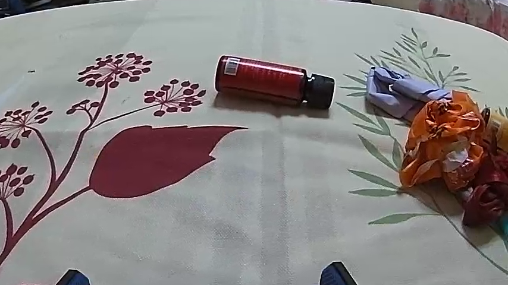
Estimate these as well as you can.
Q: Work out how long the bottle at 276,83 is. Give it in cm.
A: around 7.0 cm
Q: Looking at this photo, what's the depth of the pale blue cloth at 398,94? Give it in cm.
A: around 20.3 cm
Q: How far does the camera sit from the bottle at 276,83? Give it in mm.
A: around 204 mm
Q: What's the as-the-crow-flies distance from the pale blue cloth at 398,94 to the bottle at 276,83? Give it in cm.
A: around 8.1 cm
